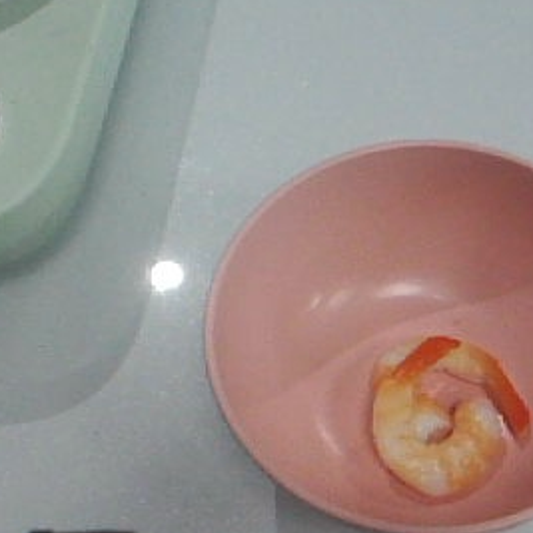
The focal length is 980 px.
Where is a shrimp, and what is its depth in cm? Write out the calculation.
Pixel: (442, 444)
Opposite edges: (384, 356), (495, 467)
Size in pixels = √((495 - 384)² + (467 - 356)²) = 157 px
Physical size ≈ 5.3 cm
Distance = focal length · physical size / size in pixels = 980 · 5.3 / 157 = 33.1 cm
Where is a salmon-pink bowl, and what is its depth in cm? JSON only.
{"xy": [396, 244], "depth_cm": 34.0}
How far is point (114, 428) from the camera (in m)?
0.347
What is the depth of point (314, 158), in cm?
39.8
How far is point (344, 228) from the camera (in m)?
0.332
